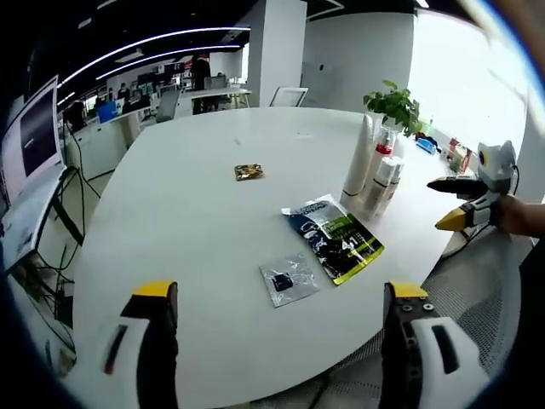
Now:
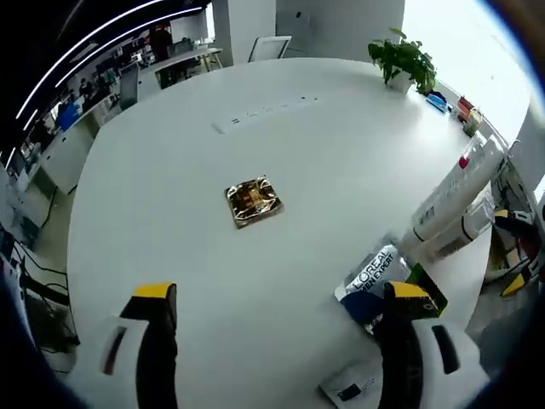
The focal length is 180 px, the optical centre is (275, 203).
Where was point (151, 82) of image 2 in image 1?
[185, 107]
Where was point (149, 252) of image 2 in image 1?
[181, 185]
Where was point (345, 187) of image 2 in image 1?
[306, 174]
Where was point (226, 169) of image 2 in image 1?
[238, 159]
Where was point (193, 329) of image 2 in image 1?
[193, 218]
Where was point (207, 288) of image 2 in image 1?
[211, 200]
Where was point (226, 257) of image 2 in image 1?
[227, 190]
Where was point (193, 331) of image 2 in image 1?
[192, 219]
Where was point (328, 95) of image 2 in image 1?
[318, 133]
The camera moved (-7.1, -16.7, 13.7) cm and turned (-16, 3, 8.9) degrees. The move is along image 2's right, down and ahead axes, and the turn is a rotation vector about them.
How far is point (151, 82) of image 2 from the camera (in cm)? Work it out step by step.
Match in image 1: (185, 107)
Lens distortion: too large to triangulate
Depth by eye ≈ 121.4 cm
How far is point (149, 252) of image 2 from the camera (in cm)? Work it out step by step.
Match in image 1: (181, 185)
Lens distortion: too large to triangulate
Depth by eye ≈ 19.0 cm
